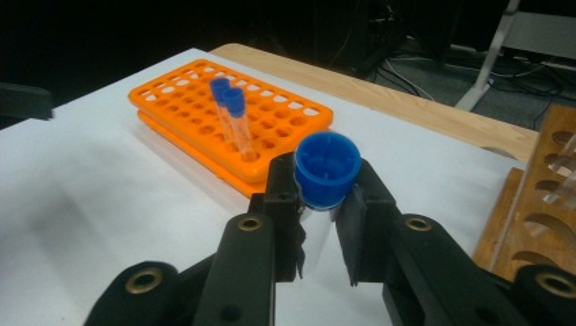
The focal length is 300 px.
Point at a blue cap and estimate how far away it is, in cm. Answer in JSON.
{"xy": [326, 155], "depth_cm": 9.1}
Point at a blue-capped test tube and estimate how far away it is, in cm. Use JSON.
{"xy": [234, 102], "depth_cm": 22.0}
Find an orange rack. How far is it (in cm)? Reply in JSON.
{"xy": [174, 102], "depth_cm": 35.0}
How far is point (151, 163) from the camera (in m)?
0.345
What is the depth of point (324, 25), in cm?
146.2
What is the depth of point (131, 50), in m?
1.081
